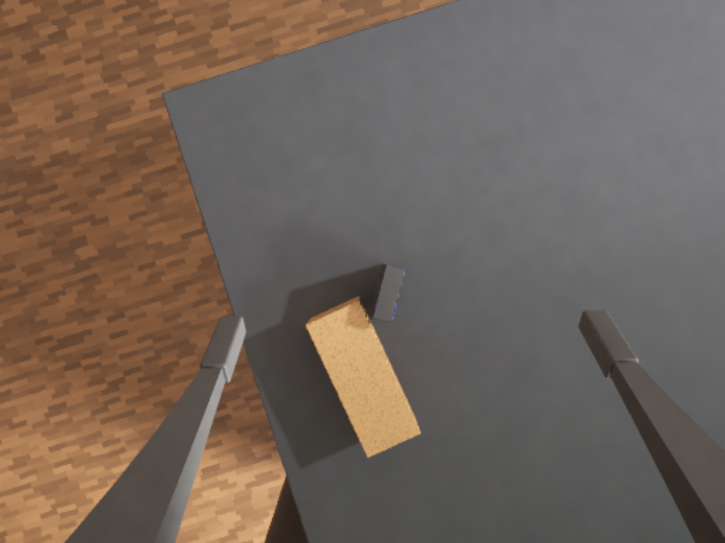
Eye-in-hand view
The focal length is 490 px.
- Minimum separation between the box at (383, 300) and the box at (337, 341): 0.6 centimeters
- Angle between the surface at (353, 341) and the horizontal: 0 deg
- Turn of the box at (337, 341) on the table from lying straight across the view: 65 deg
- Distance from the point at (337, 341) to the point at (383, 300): 6.8 centimeters
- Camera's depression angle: 88 deg
